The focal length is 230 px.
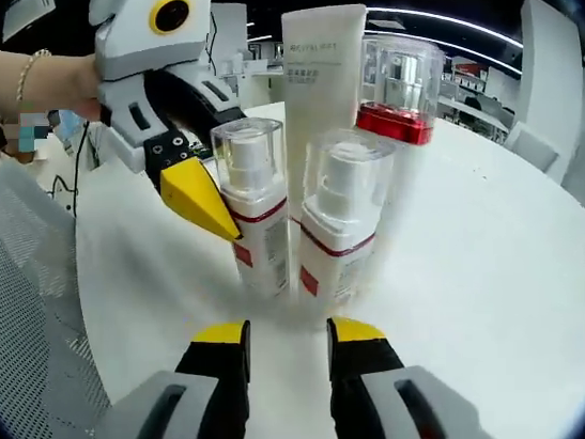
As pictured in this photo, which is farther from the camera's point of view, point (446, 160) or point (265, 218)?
point (446, 160)

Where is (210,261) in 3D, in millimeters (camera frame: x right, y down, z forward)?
(-75, 38, 193)

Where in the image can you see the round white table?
(506, 285)

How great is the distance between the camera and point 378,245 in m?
0.128

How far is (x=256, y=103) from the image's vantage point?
10.998ft

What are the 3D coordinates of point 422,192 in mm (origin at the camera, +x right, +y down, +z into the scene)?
(185, -38, 282)

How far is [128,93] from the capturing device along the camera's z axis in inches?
3.75

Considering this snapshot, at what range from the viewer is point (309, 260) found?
104 millimetres

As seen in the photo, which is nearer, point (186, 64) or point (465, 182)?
point (186, 64)

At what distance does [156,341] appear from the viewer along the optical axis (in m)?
0.129

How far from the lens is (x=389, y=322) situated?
145 mm

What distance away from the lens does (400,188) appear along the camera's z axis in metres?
0.102

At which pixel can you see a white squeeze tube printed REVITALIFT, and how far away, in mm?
[322, 56], 103 mm

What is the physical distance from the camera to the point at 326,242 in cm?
9.0

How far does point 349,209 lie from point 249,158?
47 millimetres

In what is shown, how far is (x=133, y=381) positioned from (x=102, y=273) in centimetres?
12.9

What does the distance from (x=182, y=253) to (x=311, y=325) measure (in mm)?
138

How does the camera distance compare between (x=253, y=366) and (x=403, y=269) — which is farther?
(x=403, y=269)

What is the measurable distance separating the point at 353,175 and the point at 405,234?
177 millimetres
